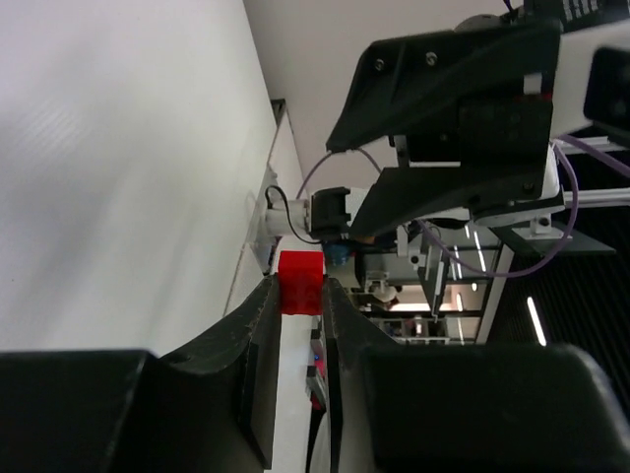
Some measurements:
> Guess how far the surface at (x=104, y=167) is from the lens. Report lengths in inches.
12.5 inches
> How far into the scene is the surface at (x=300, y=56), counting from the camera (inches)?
31.2 inches
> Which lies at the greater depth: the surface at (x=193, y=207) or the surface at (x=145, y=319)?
the surface at (x=193, y=207)
